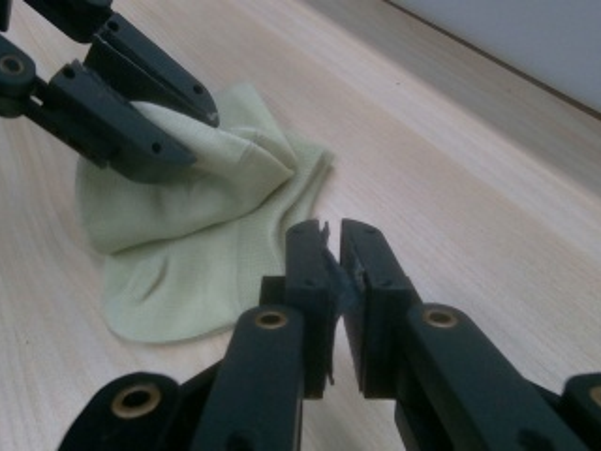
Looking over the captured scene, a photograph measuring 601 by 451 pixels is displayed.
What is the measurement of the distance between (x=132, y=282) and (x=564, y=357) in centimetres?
14.8

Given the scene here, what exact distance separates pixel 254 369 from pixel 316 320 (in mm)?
18

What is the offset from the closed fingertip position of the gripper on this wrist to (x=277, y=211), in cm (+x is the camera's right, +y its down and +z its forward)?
(-1.5, -1.2, 3.5)

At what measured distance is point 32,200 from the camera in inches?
7.26

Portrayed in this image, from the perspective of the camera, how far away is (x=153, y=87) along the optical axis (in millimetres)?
122

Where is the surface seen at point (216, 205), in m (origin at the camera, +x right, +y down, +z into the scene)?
(-0.030, -0.007, 0.146)

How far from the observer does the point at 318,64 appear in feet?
0.67

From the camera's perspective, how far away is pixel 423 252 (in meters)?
0.14

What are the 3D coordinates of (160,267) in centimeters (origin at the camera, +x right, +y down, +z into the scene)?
(-5.4, 1.6, 15.7)

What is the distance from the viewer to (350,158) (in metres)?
0.17

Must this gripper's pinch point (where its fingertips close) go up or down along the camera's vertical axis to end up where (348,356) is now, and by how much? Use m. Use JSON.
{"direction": "down", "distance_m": 0.031}

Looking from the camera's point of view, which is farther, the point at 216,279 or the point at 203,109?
the point at 216,279

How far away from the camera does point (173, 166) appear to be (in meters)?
0.12

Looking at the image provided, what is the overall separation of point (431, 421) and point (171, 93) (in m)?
0.11

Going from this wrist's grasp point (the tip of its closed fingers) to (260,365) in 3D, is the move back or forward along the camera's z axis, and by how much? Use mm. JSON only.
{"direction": "back", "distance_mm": 58}

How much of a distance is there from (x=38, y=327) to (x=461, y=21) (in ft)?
0.71

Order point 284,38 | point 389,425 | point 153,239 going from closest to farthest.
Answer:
point 389,425
point 153,239
point 284,38

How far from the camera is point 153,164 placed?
11.5 cm

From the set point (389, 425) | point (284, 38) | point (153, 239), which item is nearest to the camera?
point (389, 425)

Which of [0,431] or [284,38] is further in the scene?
[284,38]

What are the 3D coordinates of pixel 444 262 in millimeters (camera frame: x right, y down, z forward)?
(50, 13, 143)

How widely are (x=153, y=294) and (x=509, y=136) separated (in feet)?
0.50

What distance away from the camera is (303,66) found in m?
0.21

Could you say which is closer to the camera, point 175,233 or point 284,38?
point 175,233

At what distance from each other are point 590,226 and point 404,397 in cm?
11.4

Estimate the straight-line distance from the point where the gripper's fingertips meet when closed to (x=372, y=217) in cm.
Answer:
4.9

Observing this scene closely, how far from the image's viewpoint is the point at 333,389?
12.4cm
